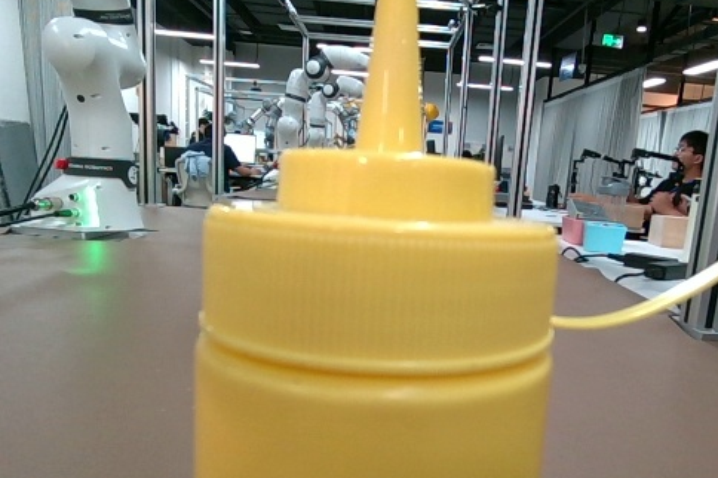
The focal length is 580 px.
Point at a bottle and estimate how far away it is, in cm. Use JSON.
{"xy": [376, 392], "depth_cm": 7.4}
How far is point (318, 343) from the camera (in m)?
0.07
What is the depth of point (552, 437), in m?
0.39
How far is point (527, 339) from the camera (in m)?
0.08
